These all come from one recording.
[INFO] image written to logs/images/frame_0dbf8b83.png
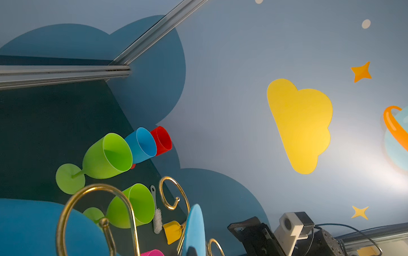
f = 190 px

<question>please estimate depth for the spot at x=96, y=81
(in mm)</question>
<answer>653 millimetres</answer>
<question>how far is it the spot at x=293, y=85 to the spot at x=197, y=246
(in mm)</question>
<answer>692 millimetres</answer>
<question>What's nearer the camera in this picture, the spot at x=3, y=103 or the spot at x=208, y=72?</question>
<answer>The spot at x=3, y=103</answer>
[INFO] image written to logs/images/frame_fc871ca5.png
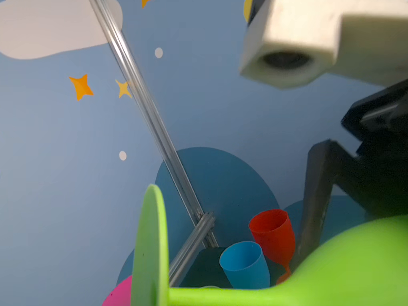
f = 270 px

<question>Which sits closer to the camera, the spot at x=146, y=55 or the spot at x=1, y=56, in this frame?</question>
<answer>The spot at x=1, y=56</answer>
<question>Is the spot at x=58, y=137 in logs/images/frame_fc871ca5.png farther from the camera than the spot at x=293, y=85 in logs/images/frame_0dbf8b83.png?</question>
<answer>No</answer>
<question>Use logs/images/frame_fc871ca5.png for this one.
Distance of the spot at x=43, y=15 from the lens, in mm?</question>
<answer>583 millimetres</answer>
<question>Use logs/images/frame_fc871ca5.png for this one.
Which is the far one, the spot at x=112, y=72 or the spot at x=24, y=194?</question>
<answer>The spot at x=112, y=72</answer>
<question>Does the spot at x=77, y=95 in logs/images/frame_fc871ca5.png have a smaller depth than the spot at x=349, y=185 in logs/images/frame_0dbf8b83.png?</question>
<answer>Yes</answer>
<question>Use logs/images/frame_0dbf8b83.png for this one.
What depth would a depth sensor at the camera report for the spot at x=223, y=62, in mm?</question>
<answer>700 millimetres</answer>
